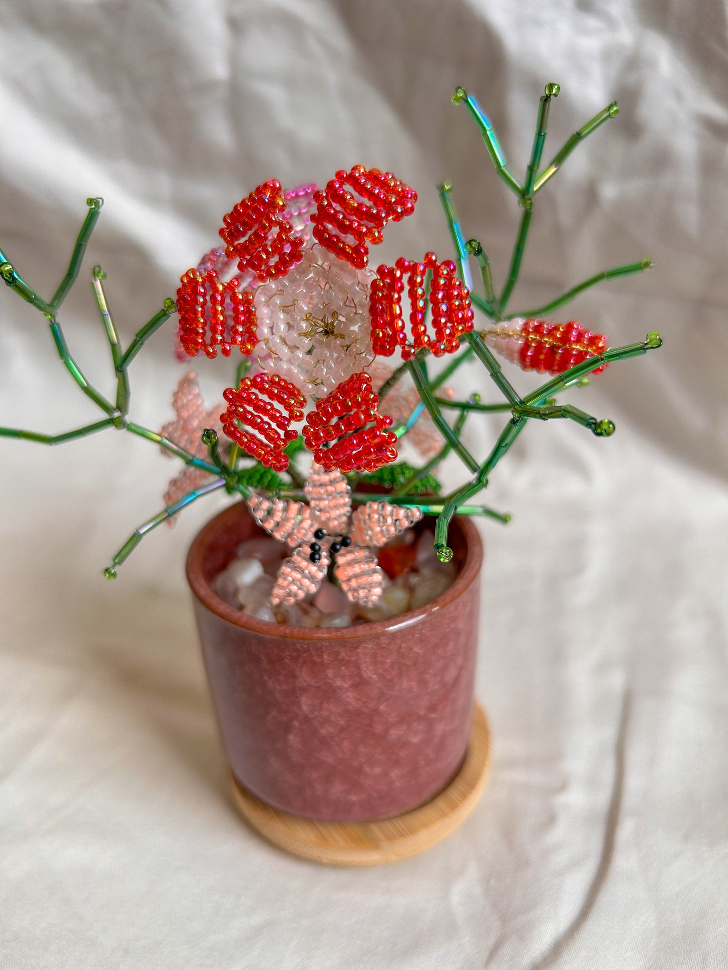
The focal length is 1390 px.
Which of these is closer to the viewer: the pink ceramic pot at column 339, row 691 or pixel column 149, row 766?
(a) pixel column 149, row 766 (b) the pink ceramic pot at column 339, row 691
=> b
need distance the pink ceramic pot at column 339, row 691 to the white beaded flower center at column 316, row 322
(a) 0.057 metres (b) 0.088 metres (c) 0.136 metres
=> b
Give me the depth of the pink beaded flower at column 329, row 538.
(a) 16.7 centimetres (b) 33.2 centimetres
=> b
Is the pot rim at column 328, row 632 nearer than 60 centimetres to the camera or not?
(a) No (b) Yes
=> b
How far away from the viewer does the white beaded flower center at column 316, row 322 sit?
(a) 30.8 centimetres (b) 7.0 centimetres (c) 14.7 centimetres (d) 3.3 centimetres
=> a
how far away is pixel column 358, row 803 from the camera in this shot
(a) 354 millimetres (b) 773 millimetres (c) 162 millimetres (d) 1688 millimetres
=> a
